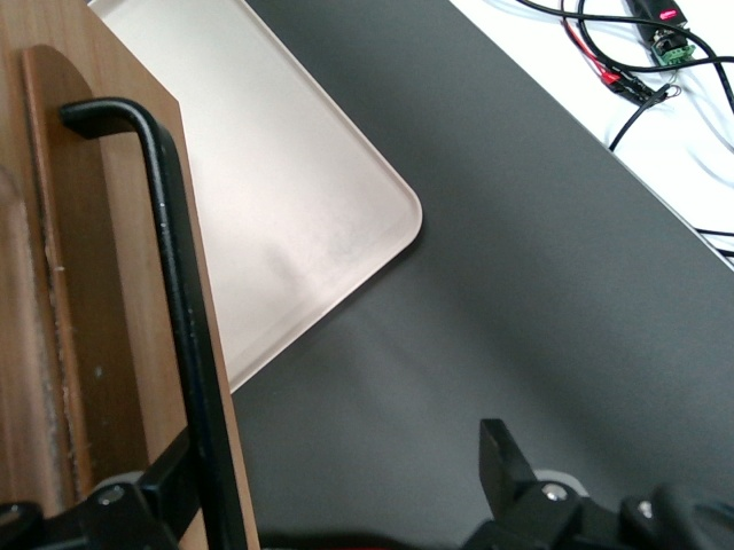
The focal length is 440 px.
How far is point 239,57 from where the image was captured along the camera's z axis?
42.3cm

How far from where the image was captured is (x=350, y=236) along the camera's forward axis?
404 mm

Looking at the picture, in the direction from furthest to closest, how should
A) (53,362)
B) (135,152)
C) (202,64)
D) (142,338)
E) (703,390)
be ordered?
(202,64)
(703,390)
(135,152)
(142,338)
(53,362)

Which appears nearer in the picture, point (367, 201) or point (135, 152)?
point (135, 152)

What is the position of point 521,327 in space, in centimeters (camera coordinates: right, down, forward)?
(13.2, 4.6, 39.2)

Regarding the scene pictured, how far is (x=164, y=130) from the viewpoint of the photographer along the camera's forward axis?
138 millimetres

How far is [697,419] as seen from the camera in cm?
37.8

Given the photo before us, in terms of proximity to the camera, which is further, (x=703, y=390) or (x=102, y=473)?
(x=703, y=390)

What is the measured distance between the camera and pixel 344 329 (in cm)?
39.8

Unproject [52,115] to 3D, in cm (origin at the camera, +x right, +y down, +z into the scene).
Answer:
(-10.1, -5.1, 13.8)

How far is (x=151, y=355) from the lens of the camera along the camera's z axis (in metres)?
0.163

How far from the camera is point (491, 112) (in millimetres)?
409

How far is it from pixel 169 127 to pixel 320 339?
22.7 cm

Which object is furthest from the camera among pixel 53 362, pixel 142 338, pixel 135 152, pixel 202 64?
pixel 202 64

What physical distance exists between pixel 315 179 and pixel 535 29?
0.251 m

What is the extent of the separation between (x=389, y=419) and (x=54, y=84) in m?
0.333

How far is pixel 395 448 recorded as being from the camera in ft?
1.269

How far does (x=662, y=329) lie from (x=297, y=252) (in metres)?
0.331

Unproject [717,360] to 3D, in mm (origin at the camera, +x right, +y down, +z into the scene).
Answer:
(301, 74, 382)

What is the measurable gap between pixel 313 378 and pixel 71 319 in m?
0.282

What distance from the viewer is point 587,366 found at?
0.387 m

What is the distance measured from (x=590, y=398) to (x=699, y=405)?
93 millimetres

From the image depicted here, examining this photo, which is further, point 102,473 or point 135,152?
point 135,152
